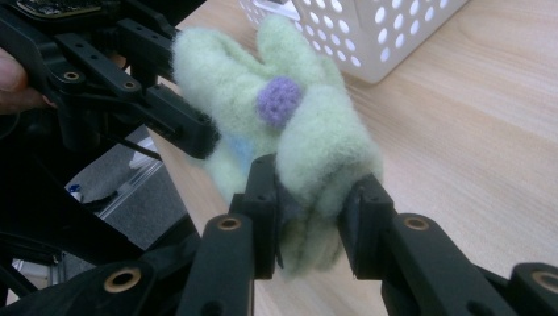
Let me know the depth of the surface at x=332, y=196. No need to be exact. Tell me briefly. Close to 8 cm.
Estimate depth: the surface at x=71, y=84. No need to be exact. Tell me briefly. Depth: 12 cm.
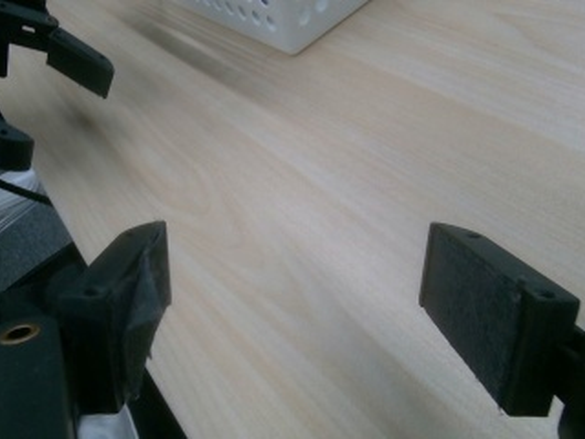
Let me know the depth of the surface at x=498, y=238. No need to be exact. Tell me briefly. Close to 16 cm.
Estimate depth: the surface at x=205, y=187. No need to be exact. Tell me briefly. Depth: 21 cm.
